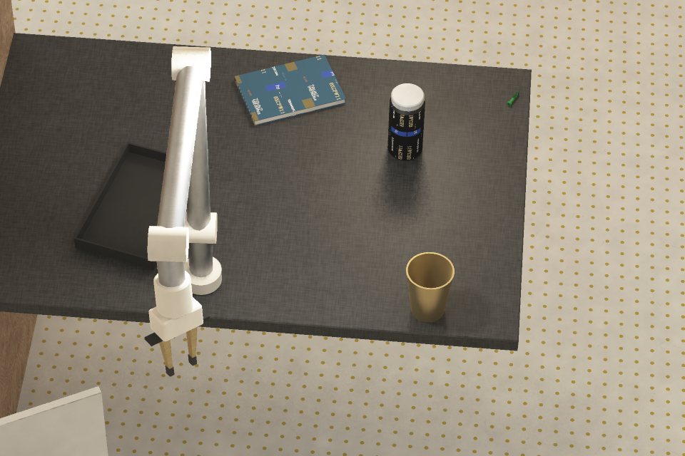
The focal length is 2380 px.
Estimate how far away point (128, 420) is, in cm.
499.5
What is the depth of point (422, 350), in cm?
512.6
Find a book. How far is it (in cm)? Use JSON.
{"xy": [290, 90], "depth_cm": 455.4}
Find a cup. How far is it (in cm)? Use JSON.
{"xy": [429, 285], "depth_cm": 422.1}
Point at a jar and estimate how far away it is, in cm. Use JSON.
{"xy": [406, 122], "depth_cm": 437.0}
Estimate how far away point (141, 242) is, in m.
4.313
